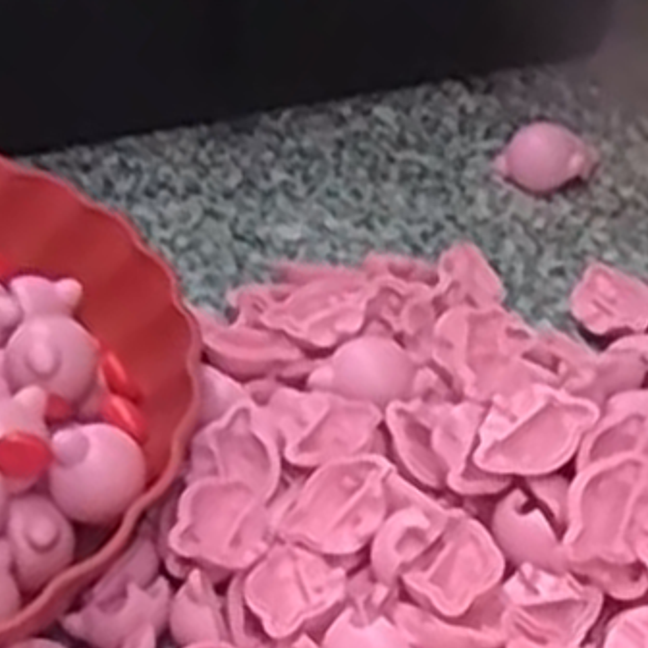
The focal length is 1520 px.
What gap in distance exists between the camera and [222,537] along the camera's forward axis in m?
0.43

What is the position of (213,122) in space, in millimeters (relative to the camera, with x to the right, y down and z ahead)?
(-47, -85, 645)

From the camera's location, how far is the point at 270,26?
62.1 centimetres

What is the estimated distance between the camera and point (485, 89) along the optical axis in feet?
2.25

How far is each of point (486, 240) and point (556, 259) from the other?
2.8 centimetres

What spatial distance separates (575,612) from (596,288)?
0.549 feet

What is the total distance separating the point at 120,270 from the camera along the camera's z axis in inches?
20.10

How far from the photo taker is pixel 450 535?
0.43m

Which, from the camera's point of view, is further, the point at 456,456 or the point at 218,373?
the point at 218,373

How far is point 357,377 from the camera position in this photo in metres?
0.48

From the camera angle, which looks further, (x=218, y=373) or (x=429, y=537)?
(x=218, y=373)

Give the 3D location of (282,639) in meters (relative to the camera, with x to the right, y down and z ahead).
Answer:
(-0.011, 0.087, 0.416)

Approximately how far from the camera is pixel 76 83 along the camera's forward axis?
58.8 cm

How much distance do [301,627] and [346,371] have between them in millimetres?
97

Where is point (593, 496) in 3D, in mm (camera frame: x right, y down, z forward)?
(76, 49, 431)

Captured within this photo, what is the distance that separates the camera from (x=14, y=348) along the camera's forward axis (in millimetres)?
456

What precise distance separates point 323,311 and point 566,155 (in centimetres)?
16.6

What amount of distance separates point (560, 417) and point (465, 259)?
5.01 inches

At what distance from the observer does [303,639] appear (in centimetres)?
41.1

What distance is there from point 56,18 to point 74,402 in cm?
16.4
